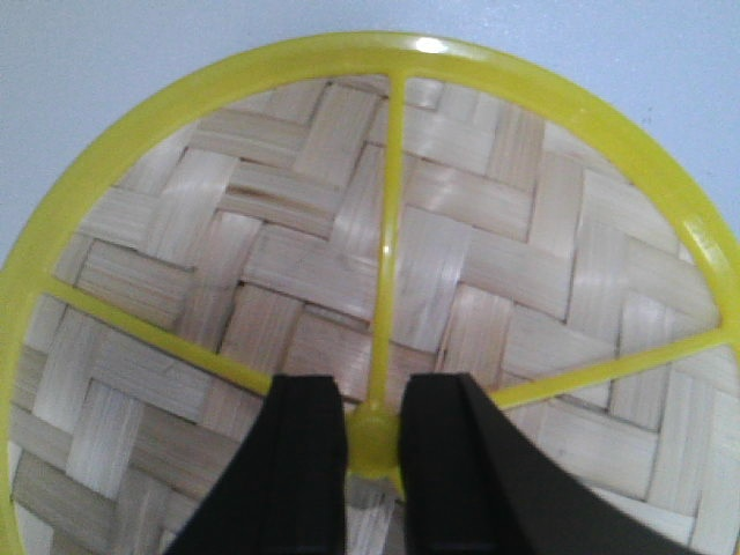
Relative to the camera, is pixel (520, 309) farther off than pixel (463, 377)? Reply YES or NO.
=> YES
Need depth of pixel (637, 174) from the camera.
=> I'd say 16.1 centimeters.
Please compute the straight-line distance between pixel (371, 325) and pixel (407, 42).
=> Estimated: 8.3 centimeters.
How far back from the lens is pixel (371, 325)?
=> It's 13.7 centimeters away.
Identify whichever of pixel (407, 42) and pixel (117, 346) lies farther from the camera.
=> It would be pixel (407, 42).
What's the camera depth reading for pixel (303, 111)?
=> Roughly 16.0 centimeters from the viewpoint.
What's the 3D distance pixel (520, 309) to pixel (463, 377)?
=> About 4.1 centimeters, straight-line.
